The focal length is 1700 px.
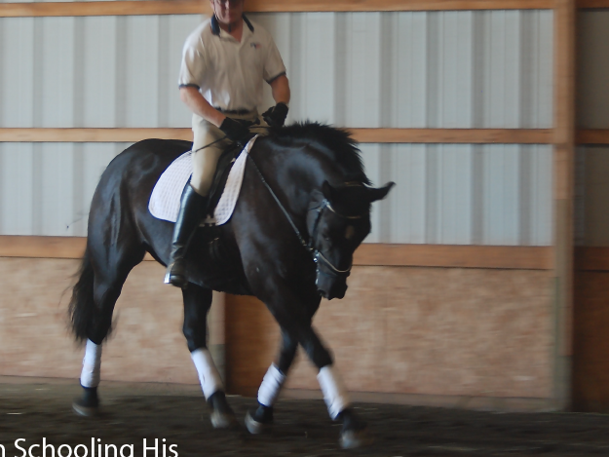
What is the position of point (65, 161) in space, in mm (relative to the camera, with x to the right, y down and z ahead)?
(-1645, -463, 11715)

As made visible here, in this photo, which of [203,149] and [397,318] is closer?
[203,149]

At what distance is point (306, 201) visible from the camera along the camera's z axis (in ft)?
25.9

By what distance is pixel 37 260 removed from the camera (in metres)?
11.7

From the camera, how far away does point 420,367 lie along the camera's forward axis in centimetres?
1099

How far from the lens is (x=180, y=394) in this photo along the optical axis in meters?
11.2

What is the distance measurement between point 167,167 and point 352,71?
91.4 inches

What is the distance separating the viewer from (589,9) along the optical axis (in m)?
10.8

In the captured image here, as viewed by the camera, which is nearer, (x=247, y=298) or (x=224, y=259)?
(x=224, y=259)

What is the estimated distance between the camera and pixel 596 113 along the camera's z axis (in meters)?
10.9

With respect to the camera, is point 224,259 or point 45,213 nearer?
point 224,259

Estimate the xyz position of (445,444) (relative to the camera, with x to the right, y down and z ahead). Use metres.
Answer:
(0.71, 1.09, 8.61)

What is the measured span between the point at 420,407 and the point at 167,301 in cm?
190

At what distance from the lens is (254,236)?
819cm

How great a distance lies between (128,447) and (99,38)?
4222 millimetres

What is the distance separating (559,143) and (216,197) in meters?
3.00

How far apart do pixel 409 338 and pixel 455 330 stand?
0.30 m

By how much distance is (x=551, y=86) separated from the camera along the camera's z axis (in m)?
10.8

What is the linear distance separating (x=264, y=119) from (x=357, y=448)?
1687 mm

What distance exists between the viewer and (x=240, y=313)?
1131cm

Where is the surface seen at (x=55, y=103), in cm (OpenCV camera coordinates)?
(-173, -86, 1175)
